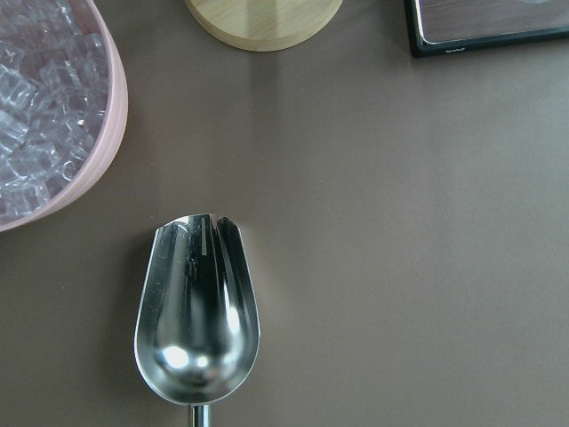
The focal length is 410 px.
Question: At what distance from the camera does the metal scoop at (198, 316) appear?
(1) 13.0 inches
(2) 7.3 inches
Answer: 1

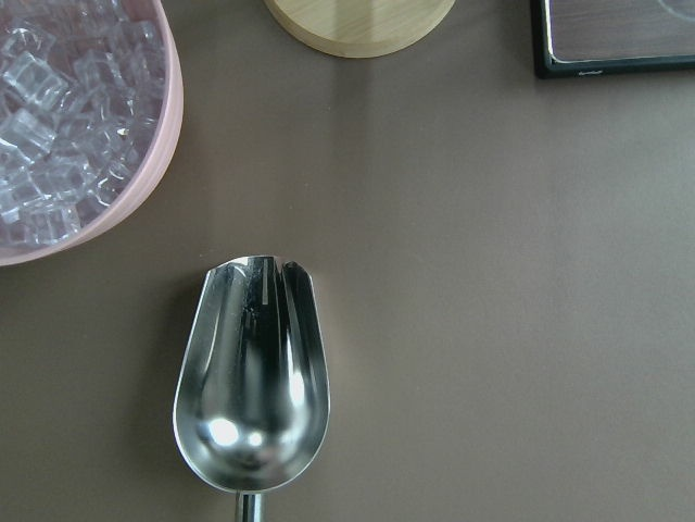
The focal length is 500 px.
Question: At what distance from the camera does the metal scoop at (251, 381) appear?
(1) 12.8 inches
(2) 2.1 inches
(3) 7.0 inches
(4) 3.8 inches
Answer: 1

